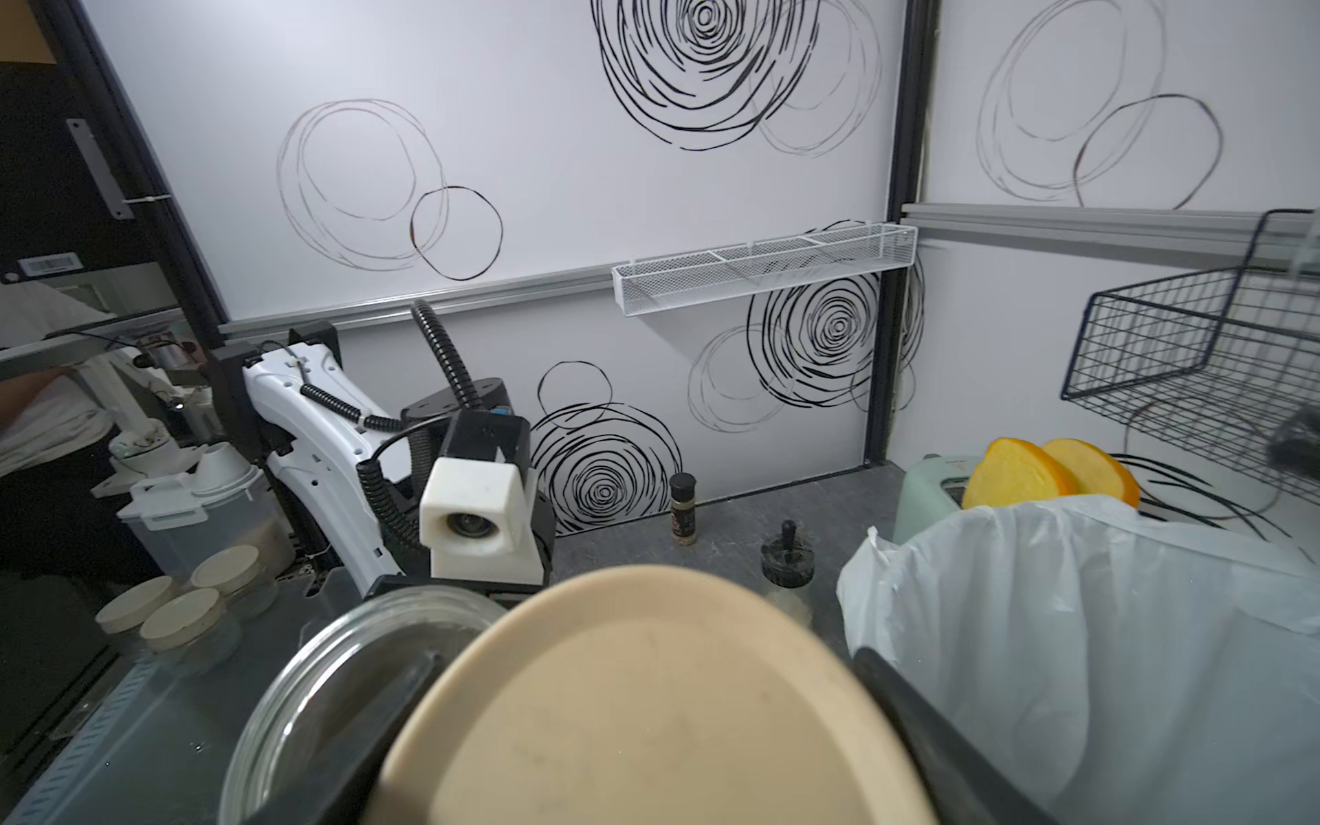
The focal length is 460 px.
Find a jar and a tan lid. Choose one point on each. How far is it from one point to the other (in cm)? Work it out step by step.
Jar: pixel (236, 574), depth ≈ 66.6 cm
Tan lid: pixel (194, 611), depth ≈ 61.0 cm
Gap in the image plane ≈ 2.8 cm
Depth gap = 66.6 - 61.0 = 5.6 cm
Distance = √(gap in the image plane² + depth gap²) = √(2.8² + 5.6²) = 6.3 cm
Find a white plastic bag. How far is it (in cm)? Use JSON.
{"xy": [1107, 640], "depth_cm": 30.1}
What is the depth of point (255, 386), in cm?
39.0
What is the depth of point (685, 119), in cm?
64.9
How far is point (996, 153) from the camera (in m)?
0.603
